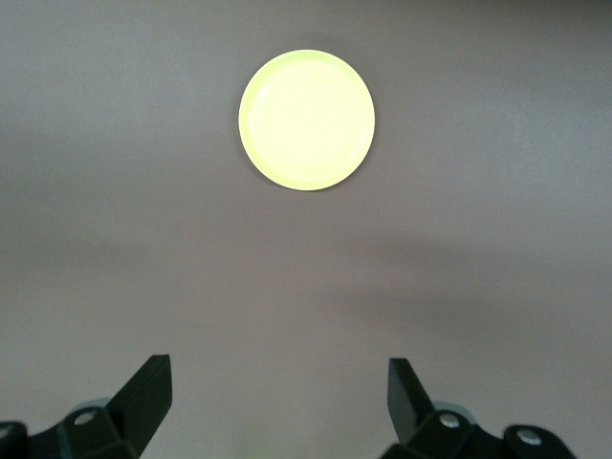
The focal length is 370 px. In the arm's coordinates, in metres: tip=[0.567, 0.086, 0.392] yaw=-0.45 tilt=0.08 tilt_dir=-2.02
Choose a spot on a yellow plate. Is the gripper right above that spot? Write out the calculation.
Yellow plate: at (307, 107)
Going straight down, the gripper lands at: (298, 219)
Offset right in the picture ≈ 0.016 m
Offset up in the picture ≈ 0.159 m
Picture right, in the arm's axes = (cos(yaw), sin(yaw)) = (cos(-0.45), sin(-0.45)) = (0.900, -0.435)
Picture up, in the arm's axes = (-sin(yaw), cos(yaw)) = (0.435, 0.900)
Move = offset right · picture right + offset up · picture up = 0.016 · (0.900, -0.435) + 0.159 · (0.435, 0.900) = (0.084, 0.136) m
New position = tip + move = (0.567, 0.086) + (0.084, 0.136) = (0.651, 0.222) m
Distance to move = √(0.084² + 0.136²) = 0.160 m
Lined up (within 0.02 m)? 0.160 ≥ 0.02, so no
